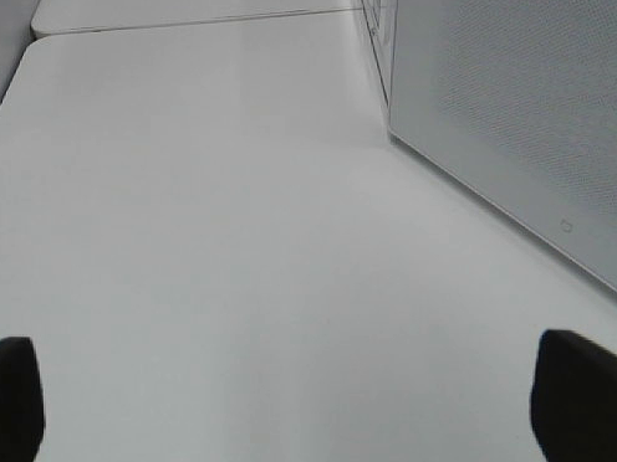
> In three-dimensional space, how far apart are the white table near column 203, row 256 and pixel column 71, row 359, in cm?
Approximately 11.1 cm.
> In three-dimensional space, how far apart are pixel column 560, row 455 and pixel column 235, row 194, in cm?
Approximately 38.8 cm.
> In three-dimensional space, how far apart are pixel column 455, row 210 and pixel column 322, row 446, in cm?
Approximately 20.4 cm.
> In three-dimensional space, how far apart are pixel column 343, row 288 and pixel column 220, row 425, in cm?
Approximately 12.1 cm.
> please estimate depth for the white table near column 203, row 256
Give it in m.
Around 0.441 m.
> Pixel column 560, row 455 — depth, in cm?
Pixel column 560, row 455 sits about 11.4 cm away.
